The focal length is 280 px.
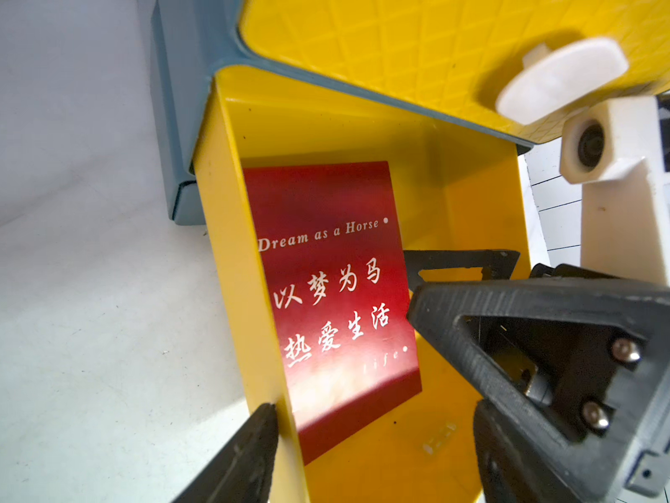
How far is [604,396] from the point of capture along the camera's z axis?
0.078 metres

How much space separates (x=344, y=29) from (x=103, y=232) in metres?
0.174

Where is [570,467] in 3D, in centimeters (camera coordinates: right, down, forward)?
(7.2, 6.2, 7.8)

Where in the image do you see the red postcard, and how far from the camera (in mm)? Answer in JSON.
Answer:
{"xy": [331, 282], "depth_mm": 145}

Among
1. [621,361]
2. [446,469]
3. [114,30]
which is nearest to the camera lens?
[621,361]

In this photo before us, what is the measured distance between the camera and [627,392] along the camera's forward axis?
74mm

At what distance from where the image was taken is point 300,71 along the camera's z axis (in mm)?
71

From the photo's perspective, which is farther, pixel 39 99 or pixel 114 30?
pixel 114 30

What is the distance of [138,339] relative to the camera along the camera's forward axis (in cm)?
17.2

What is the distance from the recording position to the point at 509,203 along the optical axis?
0.613ft

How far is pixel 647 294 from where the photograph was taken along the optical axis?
71mm

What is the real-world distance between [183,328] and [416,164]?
0.186 m

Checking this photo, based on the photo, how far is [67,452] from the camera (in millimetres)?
152

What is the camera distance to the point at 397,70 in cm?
7.4

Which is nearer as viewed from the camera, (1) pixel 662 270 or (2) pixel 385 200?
(1) pixel 662 270

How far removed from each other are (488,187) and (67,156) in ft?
0.844

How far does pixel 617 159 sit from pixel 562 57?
5.0 cm

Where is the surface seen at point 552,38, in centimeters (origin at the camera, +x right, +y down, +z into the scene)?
(6.0, -5.5, 7.1)
